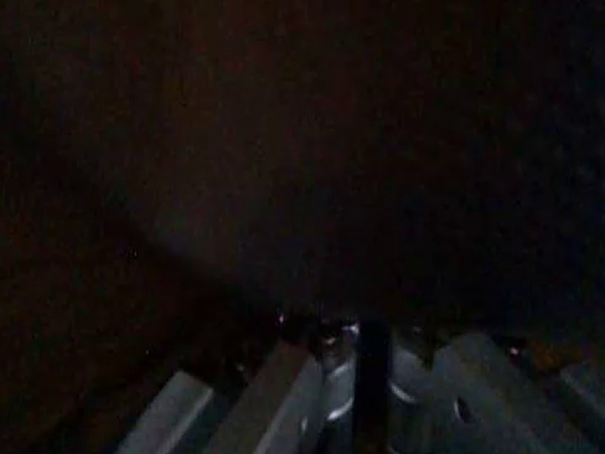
Prompt: Estimate depth: the spot at (465, 421). Answer in mm.
Response: about 73 mm

Prompt: Is the spot at (534, 422) out past 100 mm from the camera?
Response: no

Prompt: How much distance separates the camera from the spot at (458, 406) (mm)?
Response: about 74 mm

Prompt: Find the depth of the spot at (465, 431). Answer in mm.
Response: about 74 mm

Prompt: How far is the spot at (465, 431) to the spot at (458, 406) (mm)?
Response: about 4 mm

Prompt: Length of the straight line joining the spot at (534, 422) and the spot at (465, 421) (mm)?
Response: about 15 mm

